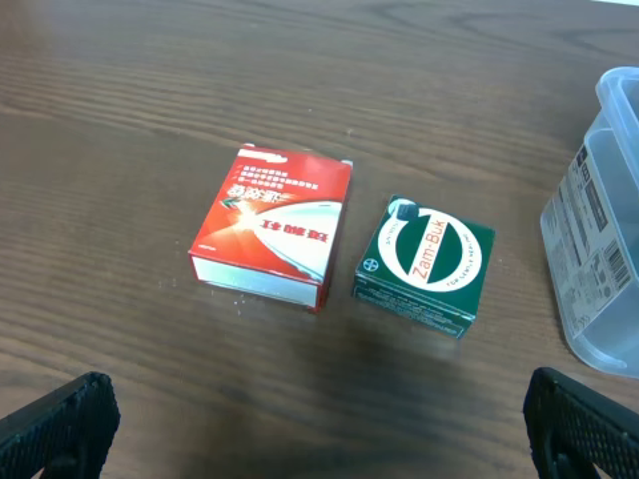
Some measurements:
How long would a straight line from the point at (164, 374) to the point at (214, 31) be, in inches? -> Estimated: 13.2 in.
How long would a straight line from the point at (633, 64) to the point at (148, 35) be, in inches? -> Estimated: 18.3 in.
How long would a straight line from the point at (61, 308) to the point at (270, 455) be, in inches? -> Estimated: 5.3 in.
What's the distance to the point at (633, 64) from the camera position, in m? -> I'd say 0.419 m.
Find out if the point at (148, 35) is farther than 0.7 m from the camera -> no
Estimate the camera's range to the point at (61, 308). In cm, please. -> Estimated at 22.7 cm.
